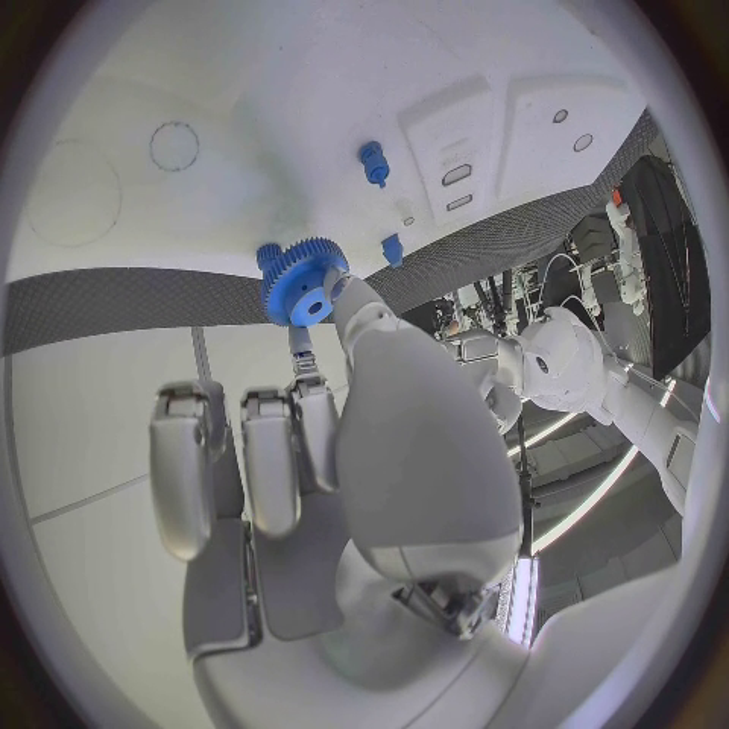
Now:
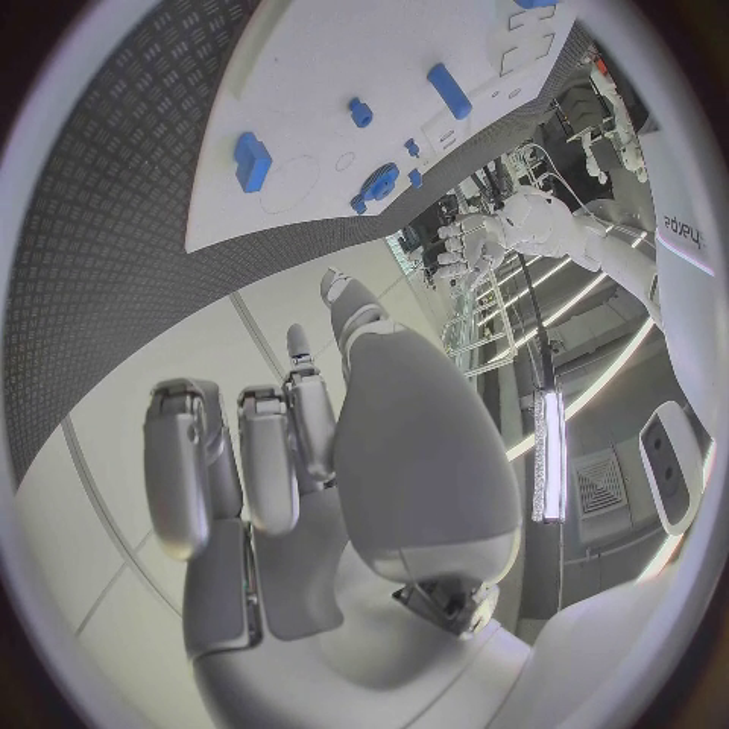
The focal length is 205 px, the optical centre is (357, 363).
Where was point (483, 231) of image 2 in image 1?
[494, 364]
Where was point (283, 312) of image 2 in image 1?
[241, 368]
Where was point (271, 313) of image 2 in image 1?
[227, 364]
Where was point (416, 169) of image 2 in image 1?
[397, 236]
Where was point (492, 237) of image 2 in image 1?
[504, 377]
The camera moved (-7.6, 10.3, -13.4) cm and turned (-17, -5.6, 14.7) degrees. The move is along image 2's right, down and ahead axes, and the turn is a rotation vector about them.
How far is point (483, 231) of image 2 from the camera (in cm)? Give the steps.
In image 1: (494, 364)
Lens distortion: too large to triangulate
Depth ≈ 31.3 cm
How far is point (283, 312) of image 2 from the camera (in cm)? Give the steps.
In image 1: (241, 368)
Lens distortion: too large to triangulate
Depth ≈ 106.1 cm
